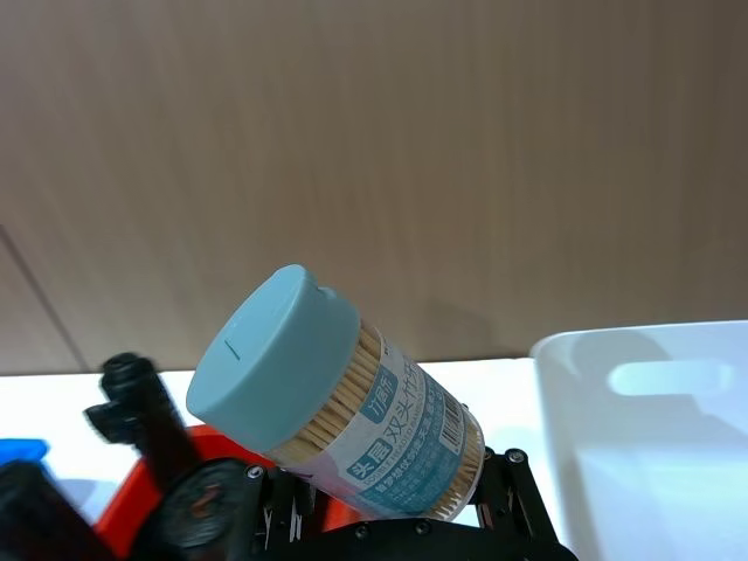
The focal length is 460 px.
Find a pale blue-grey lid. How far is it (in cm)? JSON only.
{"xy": [276, 361], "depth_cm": 9.7}
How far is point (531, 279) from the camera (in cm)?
43.2
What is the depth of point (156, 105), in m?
0.42
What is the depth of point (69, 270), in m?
0.54
